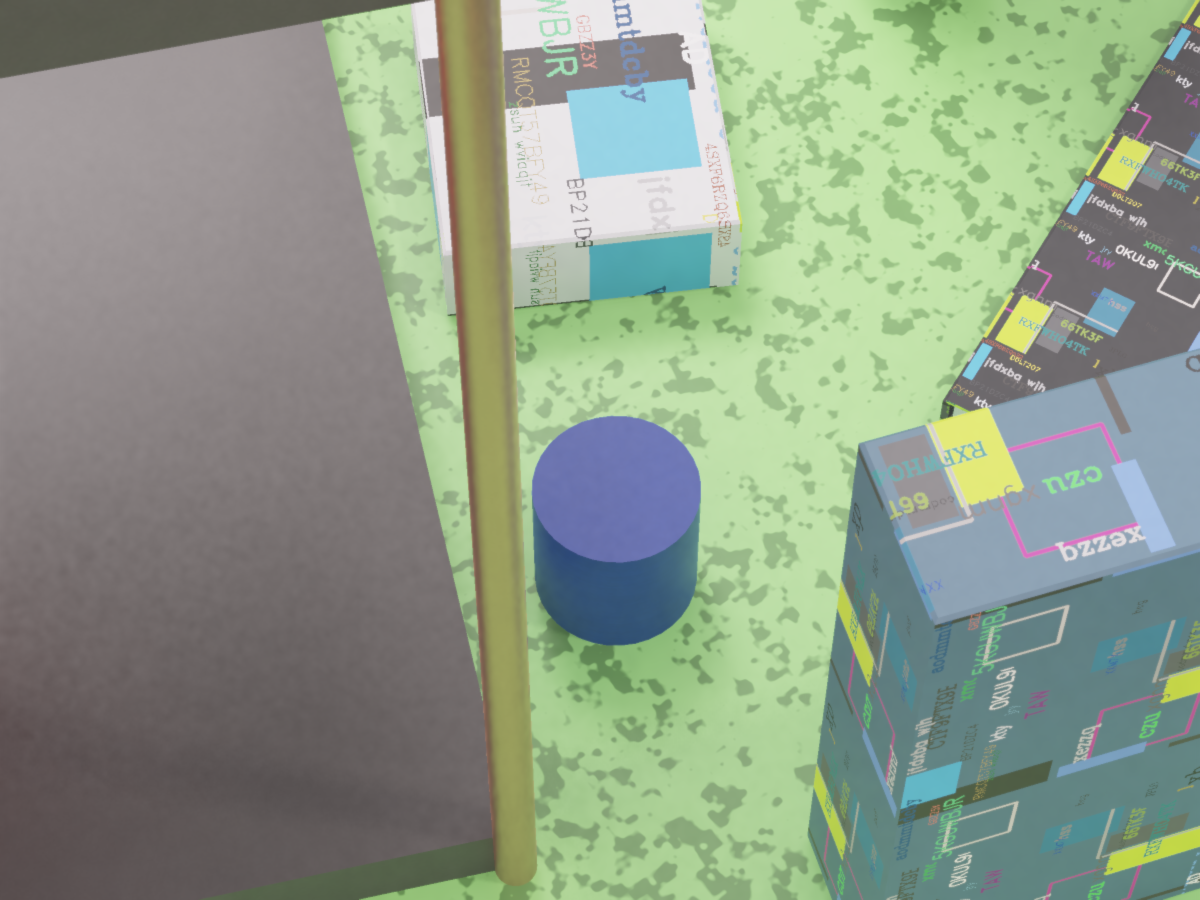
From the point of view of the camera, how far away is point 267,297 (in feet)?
2.576

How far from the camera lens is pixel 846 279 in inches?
31.86

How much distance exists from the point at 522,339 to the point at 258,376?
0.068m

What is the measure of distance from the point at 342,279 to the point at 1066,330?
0.174 meters

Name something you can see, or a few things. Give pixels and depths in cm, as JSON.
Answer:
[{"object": "cylinder", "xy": [616, 529], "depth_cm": 72.7}]

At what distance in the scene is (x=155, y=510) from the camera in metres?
0.755

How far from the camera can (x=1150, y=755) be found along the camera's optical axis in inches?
25.57

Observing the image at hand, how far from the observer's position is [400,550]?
29.51 inches

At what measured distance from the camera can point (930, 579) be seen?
1.872 ft

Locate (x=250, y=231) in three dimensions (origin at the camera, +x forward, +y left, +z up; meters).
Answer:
(0.795, 0.085, 0.053)

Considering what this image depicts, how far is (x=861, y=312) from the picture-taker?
0.804m

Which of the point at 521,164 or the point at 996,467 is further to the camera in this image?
the point at 521,164

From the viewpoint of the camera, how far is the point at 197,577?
746 mm

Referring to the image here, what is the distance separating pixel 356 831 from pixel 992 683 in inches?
6.94

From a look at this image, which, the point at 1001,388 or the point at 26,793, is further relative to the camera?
the point at 1001,388

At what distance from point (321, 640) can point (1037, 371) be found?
0.182 meters

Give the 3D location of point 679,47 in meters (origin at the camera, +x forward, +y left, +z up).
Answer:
(0.811, -0.020, 0.100)

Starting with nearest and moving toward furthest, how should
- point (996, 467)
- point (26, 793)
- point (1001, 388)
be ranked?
point (996, 467), point (26, 793), point (1001, 388)
